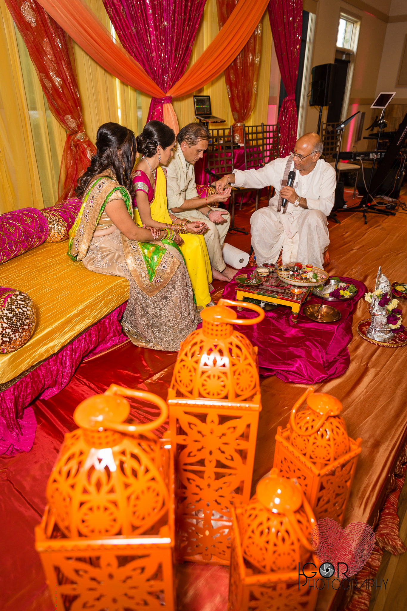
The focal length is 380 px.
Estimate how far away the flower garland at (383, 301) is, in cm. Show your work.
Edge pixels: (369, 292), (402, 329)
Actual size ≈ 31.9 cm
Size in pixels = √((402 − 369)² + (329 − 292)²) = 50 px
Depth = focal length × actual size / size in pixels = 380 × 31.9 / 50 = 242.4 cm
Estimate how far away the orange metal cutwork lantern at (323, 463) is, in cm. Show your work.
Edge pixels: (339, 401), (312, 508)
Actual size ≈ 30.4 cm
Size in pixels = √((339 − 312)² + (508 − 401)²) = 110 px
Depth = focal length × actual size / size in pixels = 380 × 30.4 / 110 = 105.0 cm
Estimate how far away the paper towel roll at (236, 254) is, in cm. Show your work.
Edge pixels: (222, 250), (248, 263)
Actual size ≈ 25.1 cm
Size in pixels = √((248 − 222)² + (263 − 250)²) = 29 px
Depth = focal length × actual size / size in pixels = 380 × 25.1 / 29 = 328.9 cm
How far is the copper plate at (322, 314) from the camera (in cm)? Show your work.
Edge pixels: (304, 313), (340, 313)
Actual size ≈ 25.6 cm
Size in pixels = 340 − 304 = 36 px
Depth = focal length × actual size / size in pixels = 380 × 25.6 / 36 = 270.2 cm
